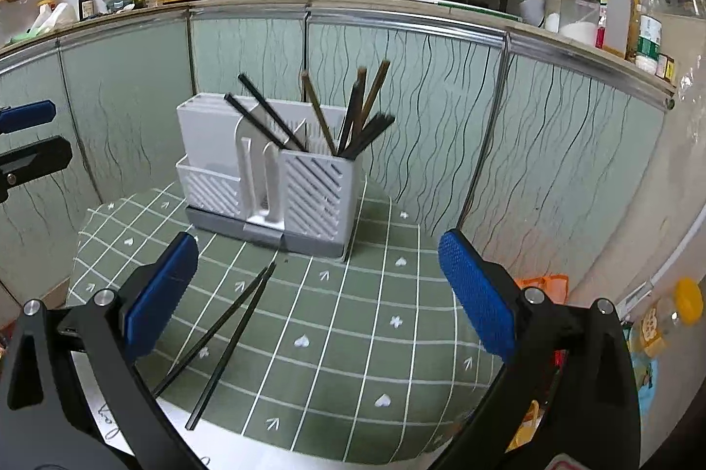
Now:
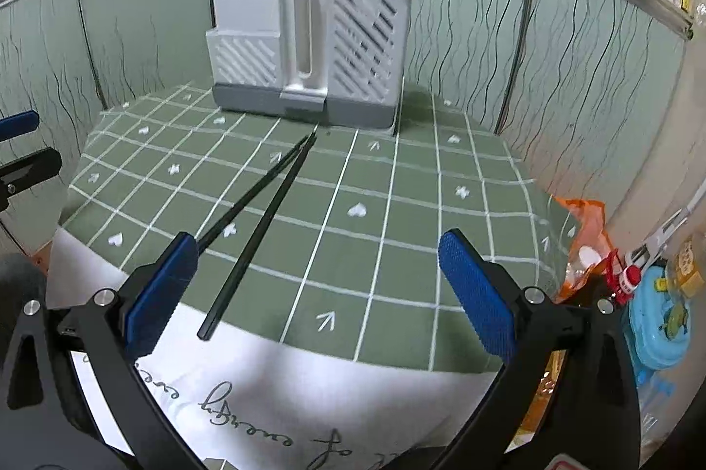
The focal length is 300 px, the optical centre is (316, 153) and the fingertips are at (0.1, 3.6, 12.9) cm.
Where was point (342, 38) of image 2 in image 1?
[294, 190]
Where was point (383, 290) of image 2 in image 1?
[315, 405]
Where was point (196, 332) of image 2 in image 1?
[184, 425]
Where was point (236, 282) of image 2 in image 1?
[210, 393]
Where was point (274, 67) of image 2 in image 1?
[237, 203]
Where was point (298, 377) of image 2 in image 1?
[253, 458]
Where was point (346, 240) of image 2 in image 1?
[291, 366]
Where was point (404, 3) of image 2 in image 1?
[350, 165]
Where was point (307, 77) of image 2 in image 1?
[266, 214]
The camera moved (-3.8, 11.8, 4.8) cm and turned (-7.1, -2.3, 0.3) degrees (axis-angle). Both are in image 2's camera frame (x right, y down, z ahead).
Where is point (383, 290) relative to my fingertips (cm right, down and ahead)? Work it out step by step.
Match in image 1: (315, 405)
Lens distortion: too large to triangulate
Depth by eye ~ 19.2 cm
Right of the camera ~ 4.8 cm
Down from the camera ~ 9.7 cm
From the fingertips = (right, down, depth) - fingertips = (4.8, 9.7, 19.2) - (0.1, 3.6, 12.9) = (4.7, 6.1, 6.3) cm
If I closed now, would that point be between the fingertips? no
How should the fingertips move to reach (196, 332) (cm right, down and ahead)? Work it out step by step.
Match in image 1: (184, 425)
Lens distortion: too large to triangulate
Depth by eye ~ 16.2 cm
Right of the camera ~ -8.0 cm
Down from the camera ~ 11.9 cm
From the fingertips = (right, down, depth) - fingertips = (-8.0, 11.9, 16.2) - (0.1, 3.6, 12.9) = (-8.1, 8.3, 3.3) cm
If I closed now, would that point be between the fingertips? no
